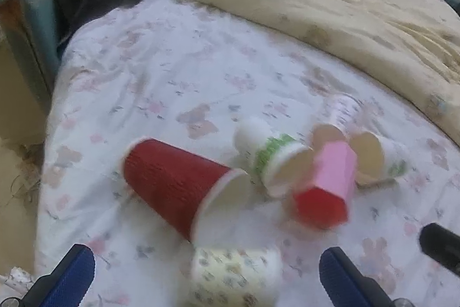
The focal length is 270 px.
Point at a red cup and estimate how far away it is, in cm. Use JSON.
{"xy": [195, 193], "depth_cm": 22.5}
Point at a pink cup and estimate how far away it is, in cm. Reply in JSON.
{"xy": [323, 199], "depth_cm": 25.9}
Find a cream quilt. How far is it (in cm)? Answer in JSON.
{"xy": [393, 29], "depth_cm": 48.2}
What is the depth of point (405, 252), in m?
0.26
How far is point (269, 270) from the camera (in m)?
0.20
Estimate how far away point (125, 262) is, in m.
0.25
